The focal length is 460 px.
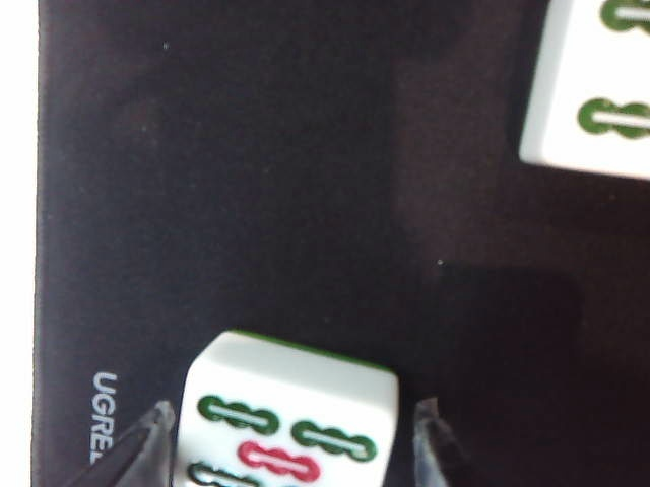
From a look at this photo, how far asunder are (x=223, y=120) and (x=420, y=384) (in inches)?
3.04

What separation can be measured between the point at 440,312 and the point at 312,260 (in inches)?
1.26

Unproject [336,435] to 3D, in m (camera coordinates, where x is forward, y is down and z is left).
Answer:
(0.092, 0.038, -0.001)

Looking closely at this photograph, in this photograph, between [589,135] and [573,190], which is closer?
[589,135]

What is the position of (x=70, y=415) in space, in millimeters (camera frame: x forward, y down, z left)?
(129, 47, 73)

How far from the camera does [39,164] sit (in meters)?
0.116

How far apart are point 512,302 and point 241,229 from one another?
2.54 inches

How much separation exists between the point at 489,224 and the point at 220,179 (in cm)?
6.2

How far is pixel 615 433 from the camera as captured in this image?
0.106 m

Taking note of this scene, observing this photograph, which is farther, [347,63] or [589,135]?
[347,63]

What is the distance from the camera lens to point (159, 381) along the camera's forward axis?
122 mm

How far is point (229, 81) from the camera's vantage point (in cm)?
10.4

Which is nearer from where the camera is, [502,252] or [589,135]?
[589,135]

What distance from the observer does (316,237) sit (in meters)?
0.108

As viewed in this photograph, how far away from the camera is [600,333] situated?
0.102m

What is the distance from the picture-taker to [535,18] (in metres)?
0.091

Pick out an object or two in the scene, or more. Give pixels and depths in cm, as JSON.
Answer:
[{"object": "single tile", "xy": [289, 420], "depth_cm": 9.2}]

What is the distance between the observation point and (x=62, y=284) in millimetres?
121
